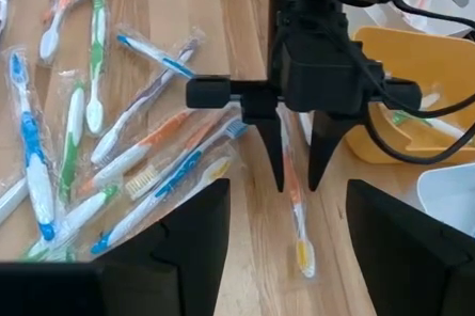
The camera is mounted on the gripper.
Before grasping the orange-handled toothbrush located at (300,231), what lateral and vertical alignment move is needed in centimeters? Return JSON. Count right and down as positive.
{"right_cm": 2.9, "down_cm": 13.7}
Approach-axis distance from fingertips to the orange-handled toothbrush located at (300,231), please. Measure in centimeters. Return JSON.
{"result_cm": 16.6}
